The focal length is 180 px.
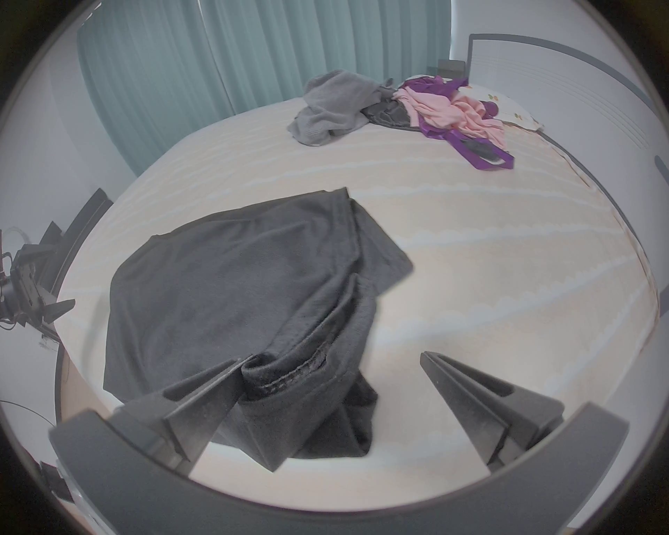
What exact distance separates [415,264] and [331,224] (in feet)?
0.266

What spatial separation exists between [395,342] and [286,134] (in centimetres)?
46.7

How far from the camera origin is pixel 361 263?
141 millimetres

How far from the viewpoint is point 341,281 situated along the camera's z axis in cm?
12.9

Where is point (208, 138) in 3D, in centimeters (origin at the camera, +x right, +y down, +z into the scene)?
(-53.8, -55.5, 56.8)

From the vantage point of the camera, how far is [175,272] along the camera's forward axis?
150 mm

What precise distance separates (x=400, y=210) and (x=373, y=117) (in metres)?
0.328

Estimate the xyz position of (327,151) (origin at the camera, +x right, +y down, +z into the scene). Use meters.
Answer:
(-0.012, -0.196, 0.272)

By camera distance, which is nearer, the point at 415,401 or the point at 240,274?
the point at 415,401

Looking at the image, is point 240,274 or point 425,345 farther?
point 240,274

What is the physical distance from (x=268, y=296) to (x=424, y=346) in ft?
0.379

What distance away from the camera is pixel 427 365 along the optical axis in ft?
0.260

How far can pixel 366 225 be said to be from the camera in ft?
0.526

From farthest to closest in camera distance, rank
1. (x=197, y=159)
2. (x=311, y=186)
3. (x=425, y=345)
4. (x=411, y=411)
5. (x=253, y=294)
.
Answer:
1. (x=197, y=159)
2. (x=311, y=186)
3. (x=253, y=294)
4. (x=425, y=345)
5. (x=411, y=411)

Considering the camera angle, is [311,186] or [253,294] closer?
[253,294]

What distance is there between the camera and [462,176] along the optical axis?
0.204 metres

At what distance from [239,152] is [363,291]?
1.407 feet

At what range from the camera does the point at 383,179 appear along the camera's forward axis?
8.23 inches

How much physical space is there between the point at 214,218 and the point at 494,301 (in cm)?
30.2

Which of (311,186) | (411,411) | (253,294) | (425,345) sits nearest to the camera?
(411,411)

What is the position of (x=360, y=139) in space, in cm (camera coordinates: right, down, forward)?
(4.8, -23.9, 29.1)

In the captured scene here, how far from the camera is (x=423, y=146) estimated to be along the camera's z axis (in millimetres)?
262

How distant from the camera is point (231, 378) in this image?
6.8 centimetres
